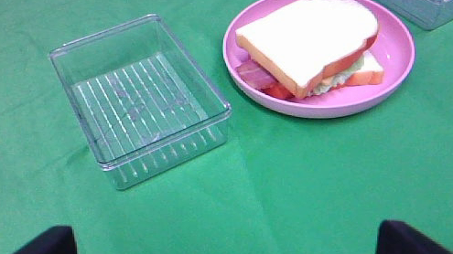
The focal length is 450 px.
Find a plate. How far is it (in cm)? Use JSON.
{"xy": [393, 48], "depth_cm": 51.9}
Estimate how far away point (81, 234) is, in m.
0.407
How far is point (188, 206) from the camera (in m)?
0.419
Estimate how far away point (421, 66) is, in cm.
52.2
